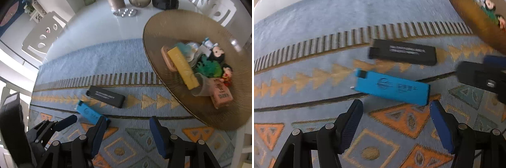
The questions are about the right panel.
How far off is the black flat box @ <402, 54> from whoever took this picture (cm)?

~13.9 cm

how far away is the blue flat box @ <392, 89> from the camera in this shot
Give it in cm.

~12.3 cm

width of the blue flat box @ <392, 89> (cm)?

~2.3 cm

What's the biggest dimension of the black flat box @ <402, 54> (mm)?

~80 mm

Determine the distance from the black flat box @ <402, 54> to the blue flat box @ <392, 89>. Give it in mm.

~41 mm

